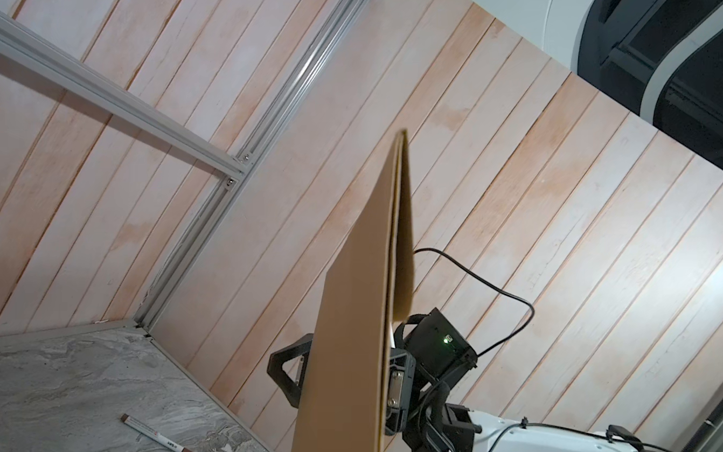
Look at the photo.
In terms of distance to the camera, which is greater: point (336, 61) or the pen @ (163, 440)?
point (336, 61)
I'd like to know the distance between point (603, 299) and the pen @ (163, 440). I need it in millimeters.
around 810mm
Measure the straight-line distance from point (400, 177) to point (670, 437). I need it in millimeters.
around 863mm
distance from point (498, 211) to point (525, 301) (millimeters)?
around 180mm
